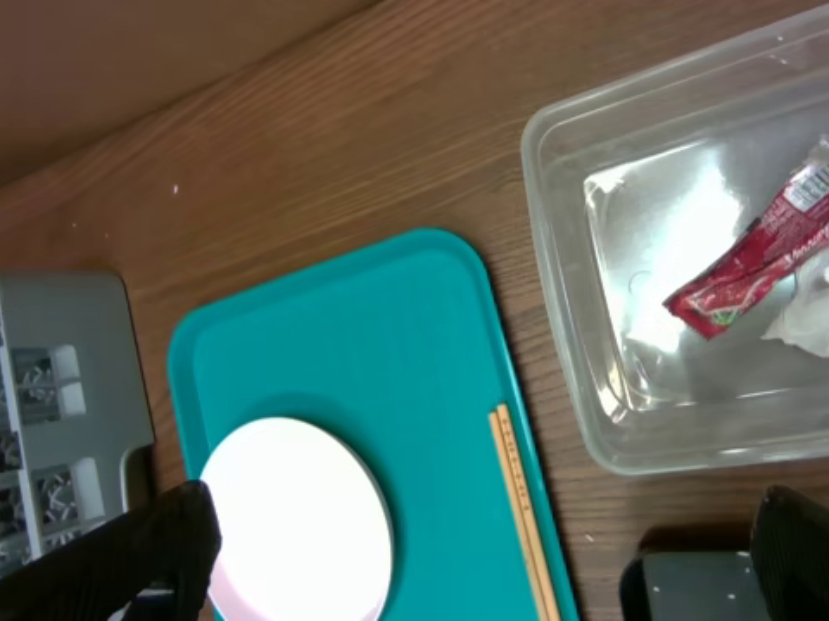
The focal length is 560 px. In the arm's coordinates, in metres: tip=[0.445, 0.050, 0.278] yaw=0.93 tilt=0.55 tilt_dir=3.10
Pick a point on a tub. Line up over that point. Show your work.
Tub: pixel (574, 345)
Going straight down, the gripper lands at: (627, 369)
Gap right in the picture: about -0.018 m
Gap up in the picture: about 0.019 m
Picture right, in the arm's axes = (cos(yaw), sin(yaw)) = (cos(0.93), sin(0.93)) = (0.598, 0.802)
Picture up, in the arm's axes = (-sin(yaw), cos(yaw)) = (-0.802, 0.598)
Move = gap right * picture right + gap up * picture up = -0.018 * (0.598, 0.802) + 0.019 * (-0.802, 0.598) = (-0.026, -0.003) m
New position = tip + move = (0.445, 0.050) + (-0.026, -0.003) = (0.419, 0.047) m
Distance to move = sqrt((-0.026)^2 + (-0.003)^2) = 0.026 m
Already lined up (within 0.02 m)? 0.026 >= 0.02, so no
